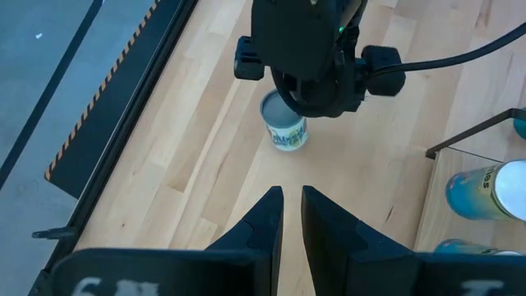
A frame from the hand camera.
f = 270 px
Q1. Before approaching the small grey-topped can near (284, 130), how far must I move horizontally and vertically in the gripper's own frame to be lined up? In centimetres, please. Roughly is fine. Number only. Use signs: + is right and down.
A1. [2, 4]

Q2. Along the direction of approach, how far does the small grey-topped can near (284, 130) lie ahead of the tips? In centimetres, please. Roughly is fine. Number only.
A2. 26

